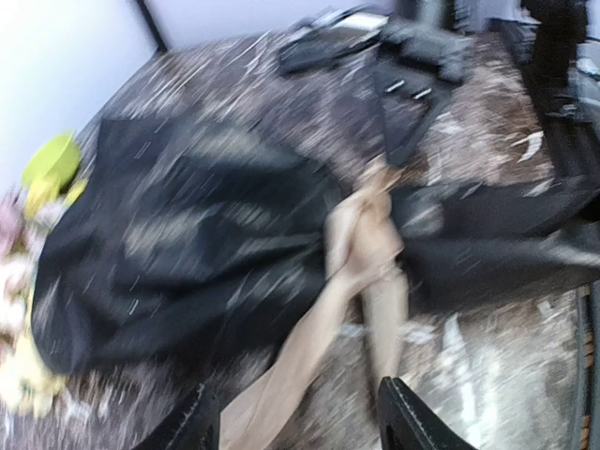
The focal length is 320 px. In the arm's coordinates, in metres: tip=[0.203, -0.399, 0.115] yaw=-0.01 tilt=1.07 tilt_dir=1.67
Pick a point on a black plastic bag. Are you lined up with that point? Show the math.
Black plastic bag: pixel (186, 253)
Spot straight below the gripper: (334, 412)
Gap right in the picture ≈ -0.070 m
Gap up in the picture ≈ 0.081 m
Picture right, in the arm's axes = (cos(yaw), sin(yaw)) = (cos(-0.01), sin(-0.01)) = (1.000, -0.010)
Picture up, in the arm's axes = (-sin(yaw), cos(yaw)) = (0.010, 1.000)
Move = gap right × picture right + gap up × picture up = -0.070 × (1.000, -0.010) + 0.081 × (0.010, 1.000) = (-0.069, 0.082) m
Goal = tip + move = (0.203, -0.399) + (-0.069, 0.082) = (0.134, -0.317) m
Length of the move = √((-0.069)² + 0.082²) = 0.107 m
Lined up (within 0.02 m)? 0.107 ≥ 0.02, so no
